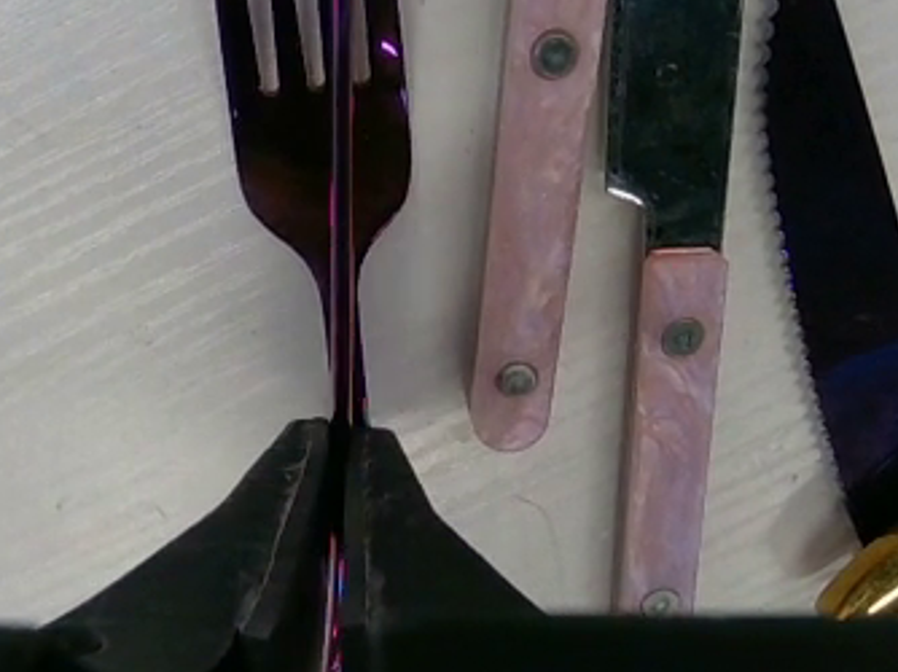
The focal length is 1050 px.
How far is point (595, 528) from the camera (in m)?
0.166
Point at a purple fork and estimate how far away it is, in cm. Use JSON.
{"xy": [280, 122], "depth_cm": 13.5}
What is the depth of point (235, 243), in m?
0.145
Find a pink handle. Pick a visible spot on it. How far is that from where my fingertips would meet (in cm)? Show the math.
Where the fingertips would meet: at (343, 448), depth ~ 14.9 cm
Pink handle: at (533, 116), depth ~ 13.4 cm
Ahead = object depth - fingertip depth = 13.4 - 14.9 = -1.5 cm
Right of the fingertips ~ 2.5 cm
Down from the fingertips ~ -4.4 cm
Straight-line distance = sqrt(ahead**2 + right**2 + down**2) = sqrt((-1.5)**2 + 2.5**2 + (-4.4)**2) = 5.3 cm
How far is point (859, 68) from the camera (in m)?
0.140
